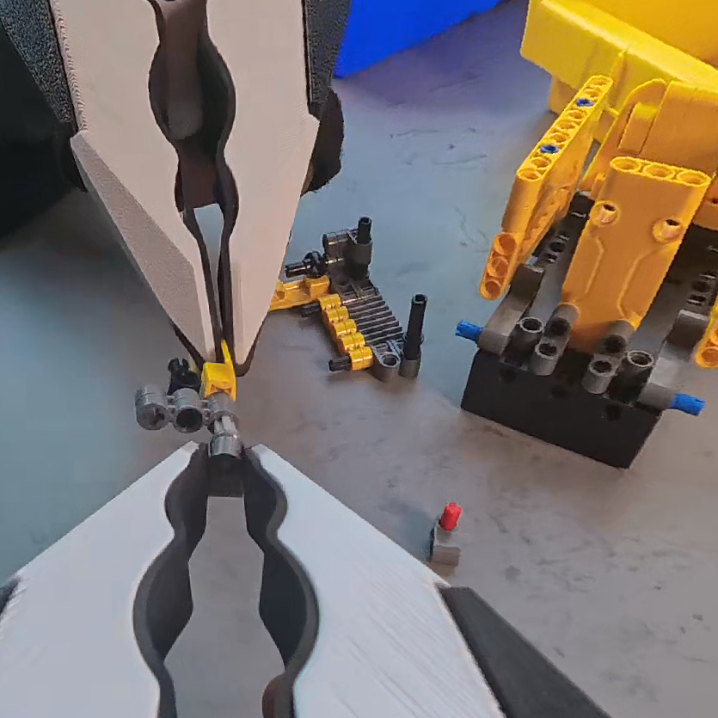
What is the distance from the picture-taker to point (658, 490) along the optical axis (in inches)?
9.18

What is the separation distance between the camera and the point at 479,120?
408 mm

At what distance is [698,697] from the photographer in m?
0.18

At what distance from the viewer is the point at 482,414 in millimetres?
251

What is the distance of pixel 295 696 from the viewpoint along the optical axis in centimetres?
7.2

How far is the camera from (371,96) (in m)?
0.43

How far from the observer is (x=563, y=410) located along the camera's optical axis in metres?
0.23

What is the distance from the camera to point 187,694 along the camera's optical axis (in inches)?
6.54

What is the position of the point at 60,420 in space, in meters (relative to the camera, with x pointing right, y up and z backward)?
(-0.108, -0.023, -0.236)

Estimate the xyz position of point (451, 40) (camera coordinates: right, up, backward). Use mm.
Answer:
(45, 176, -481)

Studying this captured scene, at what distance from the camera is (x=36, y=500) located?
209 mm
